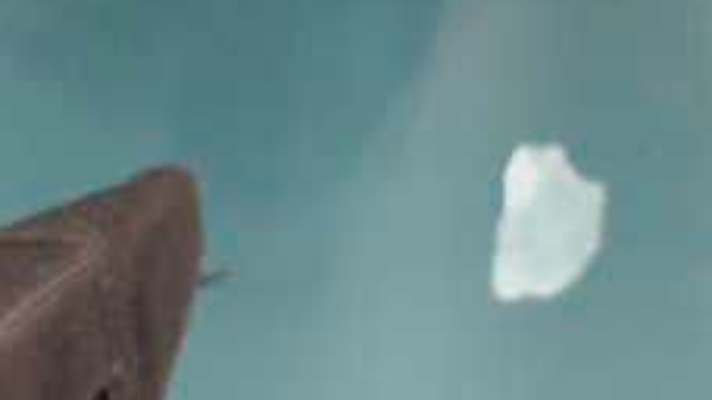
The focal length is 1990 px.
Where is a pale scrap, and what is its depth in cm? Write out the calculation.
Location: (548, 220)
Edge pixels: (540, 302), (559, 144)
Apparent span = sqrt((559 - 540)^2 + (302 - 144)^2) = 159 px
Real span: about 1.9 cm
Depth = focal length * real span / apparent span = 1990 * 1.9 / 159 = 23.8 cm
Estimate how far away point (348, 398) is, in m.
0.22
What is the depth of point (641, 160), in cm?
23.2
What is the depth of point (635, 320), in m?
0.23
